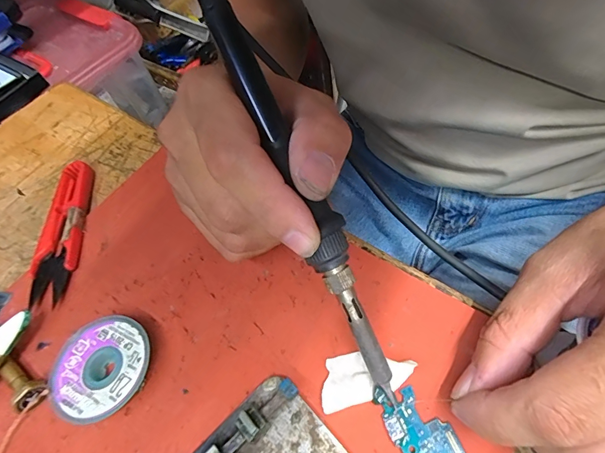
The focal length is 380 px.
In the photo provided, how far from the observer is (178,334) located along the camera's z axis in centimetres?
19.8

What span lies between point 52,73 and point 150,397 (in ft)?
1.208

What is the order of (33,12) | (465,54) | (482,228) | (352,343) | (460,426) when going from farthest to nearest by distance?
1. (33,12)
2. (482,228)
3. (465,54)
4. (352,343)
5. (460,426)

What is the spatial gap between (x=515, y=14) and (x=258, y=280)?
208 millimetres

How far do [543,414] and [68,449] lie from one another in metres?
0.191

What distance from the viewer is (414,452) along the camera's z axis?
0.514 feet

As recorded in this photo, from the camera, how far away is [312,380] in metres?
0.178

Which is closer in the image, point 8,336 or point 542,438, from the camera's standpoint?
point 542,438

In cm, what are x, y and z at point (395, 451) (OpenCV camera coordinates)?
(3.9, 9.2, 15.9)

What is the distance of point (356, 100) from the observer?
338 mm

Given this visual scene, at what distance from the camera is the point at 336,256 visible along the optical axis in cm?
15.4

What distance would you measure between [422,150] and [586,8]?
0.156m

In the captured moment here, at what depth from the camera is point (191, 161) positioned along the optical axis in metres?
0.161

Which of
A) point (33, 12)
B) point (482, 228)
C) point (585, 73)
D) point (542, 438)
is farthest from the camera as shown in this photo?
point (33, 12)

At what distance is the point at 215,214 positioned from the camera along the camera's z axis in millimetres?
155

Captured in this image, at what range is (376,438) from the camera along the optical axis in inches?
6.39

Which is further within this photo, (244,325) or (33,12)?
(33,12)

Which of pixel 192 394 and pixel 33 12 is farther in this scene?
pixel 33 12

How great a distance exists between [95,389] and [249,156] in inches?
5.04

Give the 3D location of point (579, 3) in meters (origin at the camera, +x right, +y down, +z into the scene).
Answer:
(0.144, -0.116, 0.181)

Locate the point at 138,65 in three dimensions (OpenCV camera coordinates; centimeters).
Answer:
(-19.1, -19.0, 44.4)

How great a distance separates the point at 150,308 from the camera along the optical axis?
20.7 cm

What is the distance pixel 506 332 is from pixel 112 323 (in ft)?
0.587
